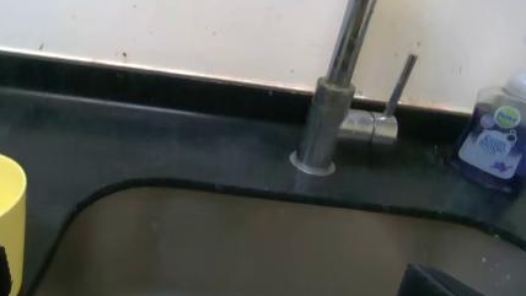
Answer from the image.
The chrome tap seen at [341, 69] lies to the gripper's right.
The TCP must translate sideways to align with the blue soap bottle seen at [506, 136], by 26.2 centimeters to the right.
